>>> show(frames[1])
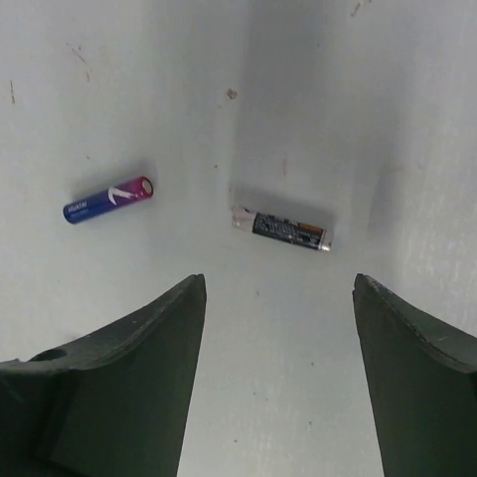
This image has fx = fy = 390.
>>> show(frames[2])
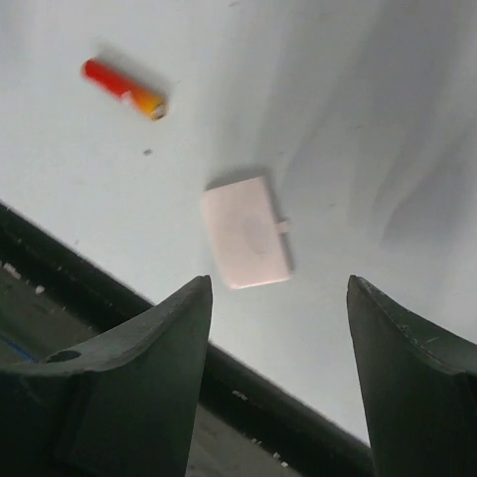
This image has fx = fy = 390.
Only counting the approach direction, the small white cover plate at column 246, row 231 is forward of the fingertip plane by 3.7 centimeters.
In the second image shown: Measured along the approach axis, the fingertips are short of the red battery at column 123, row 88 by 8.2 centimeters.
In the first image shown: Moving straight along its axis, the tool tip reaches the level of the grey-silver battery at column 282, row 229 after 2.5 centimeters.
